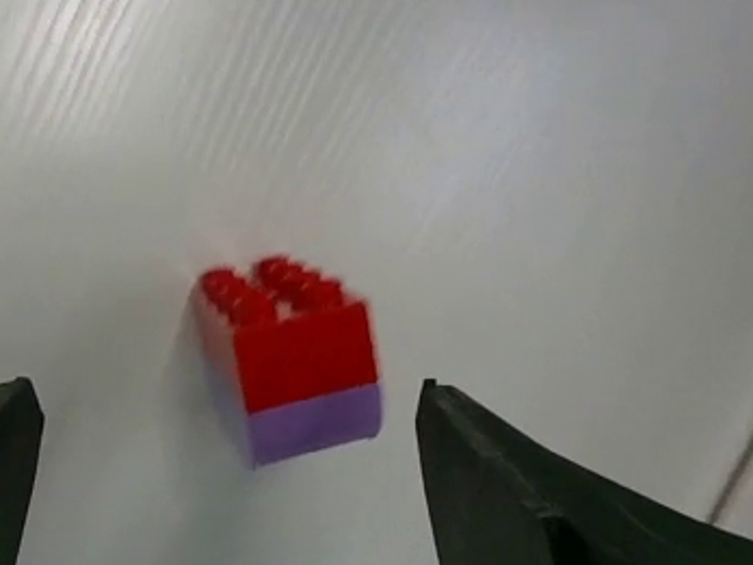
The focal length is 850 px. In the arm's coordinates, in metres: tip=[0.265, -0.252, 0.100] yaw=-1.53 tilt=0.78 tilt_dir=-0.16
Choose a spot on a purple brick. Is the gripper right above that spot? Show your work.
Purple brick: pixel (286, 431)
Going straight down, the gripper lands at: (176, 327)
Error right in the picture ~ 0.019 m
Error up in the picture ~ -0.016 m
Picture right, in the arm's axes = (cos(yaw), sin(yaw)) = (cos(-1.53), sin(-1.53)) = (0.041, -0.999)
Picture up, in the arm's axes = (-sin(yaw), cos(yaw)) = (0.999, 0.041)
Move = error right * picture right + error up * picture up = 0.019 * (0.041, -0.999) + (-0.016) * (0.999, 0.041) = (-0.015, -0.020) m
Target = tip + move = (0.265, -0.252) + (-0.015, -0.020) = (0.250, -0.272) m
Distance to move = sqrt((-0.015)**2 + (-0.020)**2) = 0.025 m
Lined up (within 0.02 m)? 0.025 >= 0.02, so no
